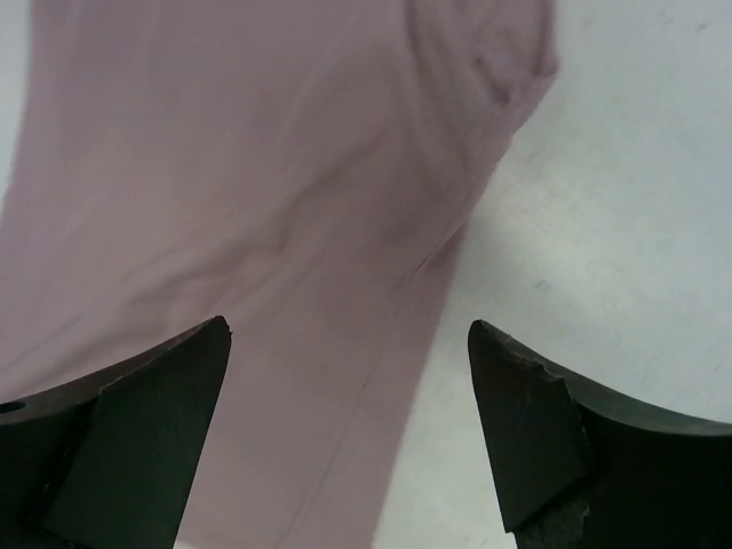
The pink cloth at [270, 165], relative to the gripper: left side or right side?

Left.

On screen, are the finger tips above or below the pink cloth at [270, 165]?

Below.

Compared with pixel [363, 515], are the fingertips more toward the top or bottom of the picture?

Top.

